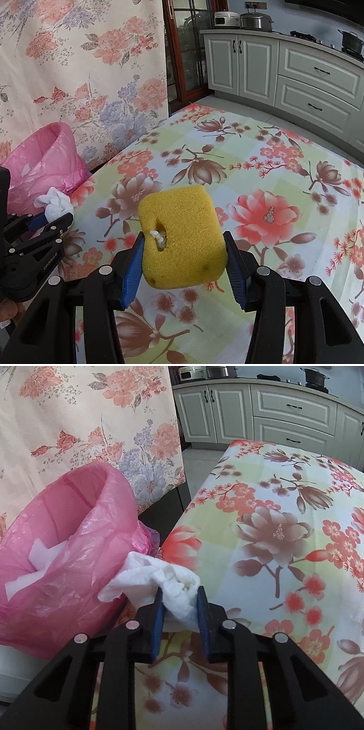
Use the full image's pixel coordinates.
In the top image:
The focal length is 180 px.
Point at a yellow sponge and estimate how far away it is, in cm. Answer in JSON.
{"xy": [181, 233], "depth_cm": 10.9}
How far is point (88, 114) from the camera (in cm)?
40.8
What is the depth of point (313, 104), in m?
1.03
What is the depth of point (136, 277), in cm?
8.9
